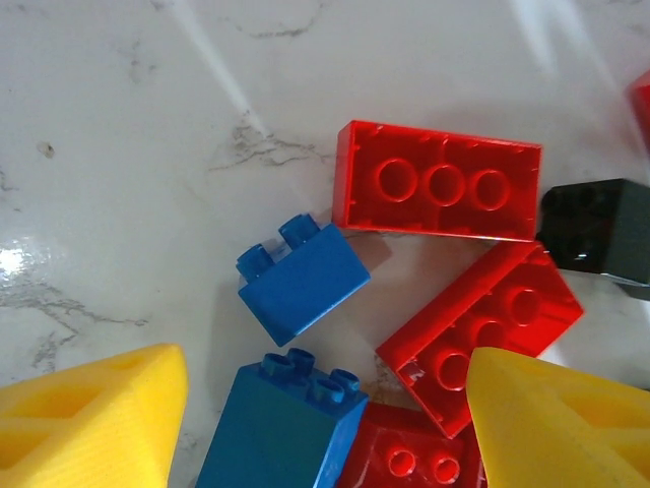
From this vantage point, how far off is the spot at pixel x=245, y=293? 10.4 cm
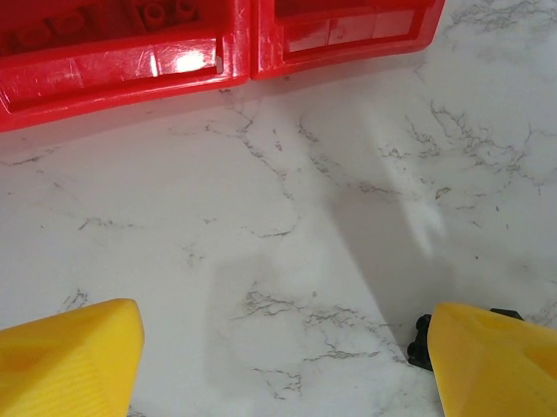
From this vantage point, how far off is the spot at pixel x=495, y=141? 28.3 cm
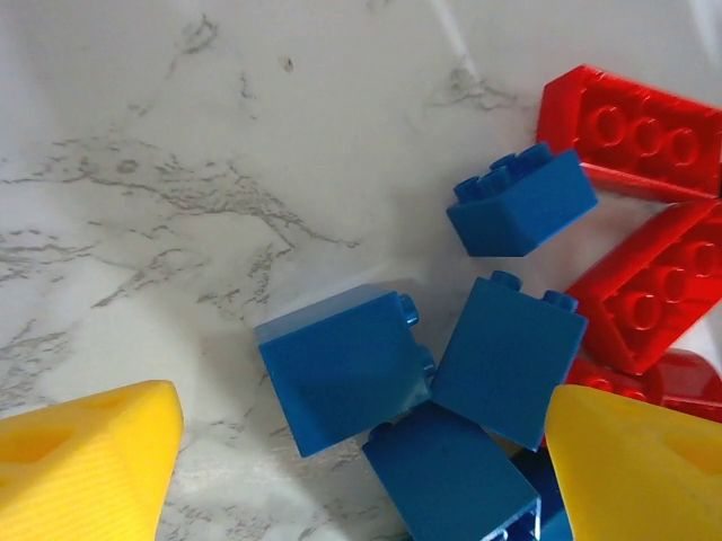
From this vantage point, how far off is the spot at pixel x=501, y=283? 12.9 cm
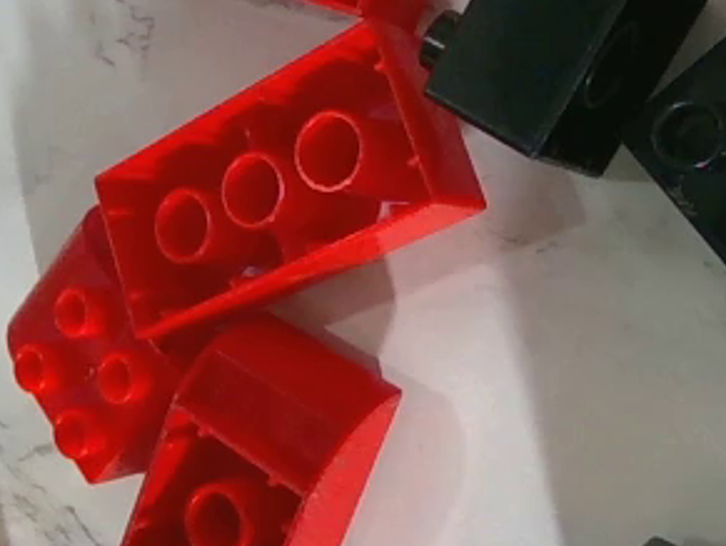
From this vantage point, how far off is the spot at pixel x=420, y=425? 17.2 cm
